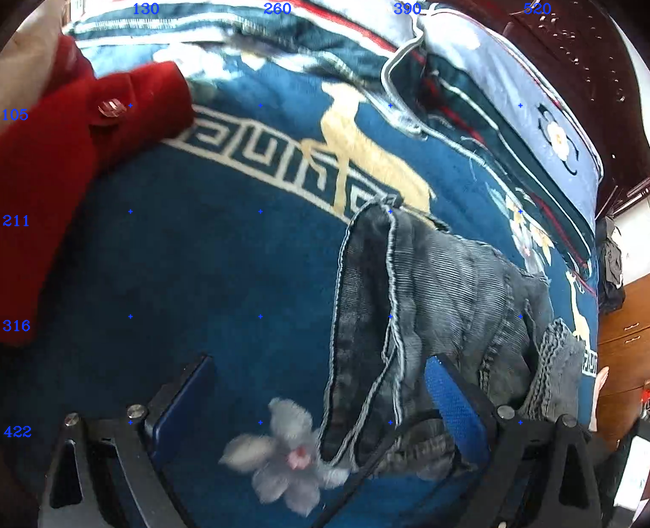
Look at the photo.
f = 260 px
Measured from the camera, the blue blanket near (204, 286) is 5.7 inches away.
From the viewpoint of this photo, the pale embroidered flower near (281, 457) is 4.9 inches away.
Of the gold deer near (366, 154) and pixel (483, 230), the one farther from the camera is pixel (483, 230).
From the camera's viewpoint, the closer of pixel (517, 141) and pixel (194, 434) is pixel (194, 434).
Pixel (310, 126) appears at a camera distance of 9.3 inches.
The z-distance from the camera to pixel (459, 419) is 2.7 inches.
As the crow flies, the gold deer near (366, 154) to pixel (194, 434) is 10.8 inches.
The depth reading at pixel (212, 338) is 5.4 inches.
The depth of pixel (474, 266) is 5.7 inches.
